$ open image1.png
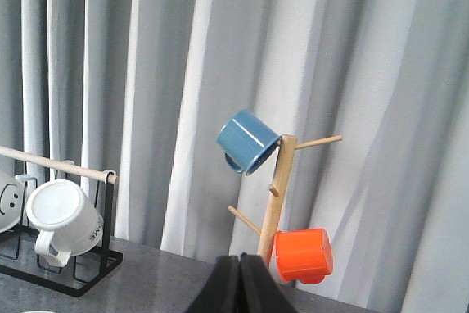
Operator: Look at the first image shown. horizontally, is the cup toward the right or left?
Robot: left
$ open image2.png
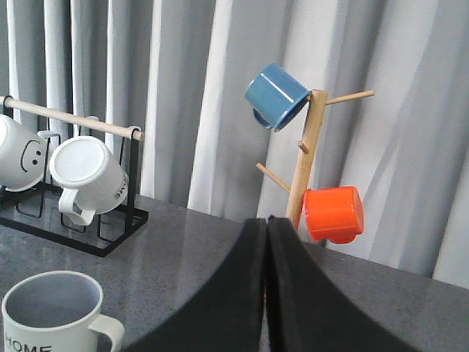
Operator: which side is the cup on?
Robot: left
